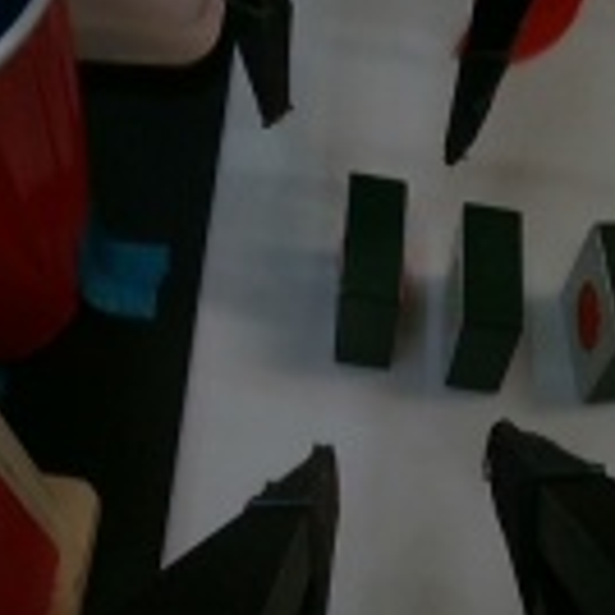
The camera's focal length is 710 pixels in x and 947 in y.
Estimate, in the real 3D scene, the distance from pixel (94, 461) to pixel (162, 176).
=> Approximately 8.8 cm.
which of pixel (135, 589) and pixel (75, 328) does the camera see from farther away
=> Pixel (75, 328), I'd say.
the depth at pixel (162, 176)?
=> 28.3 cm, roughly.
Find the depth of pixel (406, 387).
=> Pixel (406, 387) sits about 24.6 cm away.
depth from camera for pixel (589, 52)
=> Somewhere near 30.7 cm.
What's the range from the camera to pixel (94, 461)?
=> Maybe 23.9 cm.
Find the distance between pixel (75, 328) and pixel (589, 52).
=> It's about 23.0 cm.
